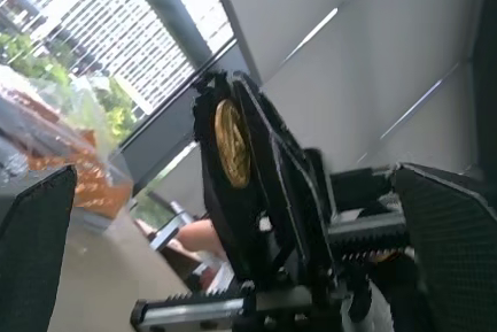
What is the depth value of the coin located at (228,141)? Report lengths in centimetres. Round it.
Its depth is about 13 cm.
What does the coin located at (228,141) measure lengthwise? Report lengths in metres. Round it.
Roughly 0.03 m at its longest.
